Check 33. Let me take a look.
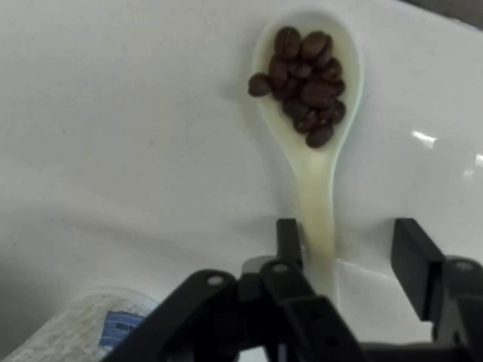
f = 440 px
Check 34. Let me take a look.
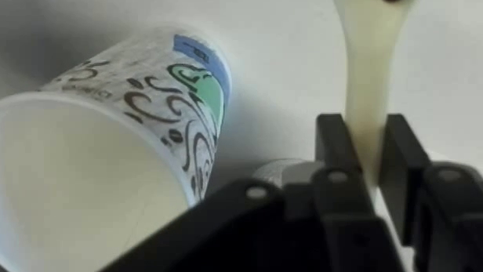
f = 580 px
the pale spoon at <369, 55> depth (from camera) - 163 millimetres
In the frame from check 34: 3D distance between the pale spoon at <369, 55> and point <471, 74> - 126 millimetres
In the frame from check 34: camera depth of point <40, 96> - 184 millimetres
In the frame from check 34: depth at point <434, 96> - 276 millimetres
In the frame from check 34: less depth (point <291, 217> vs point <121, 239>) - point <291, 217>
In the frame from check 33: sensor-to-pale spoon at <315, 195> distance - 160 millimetres
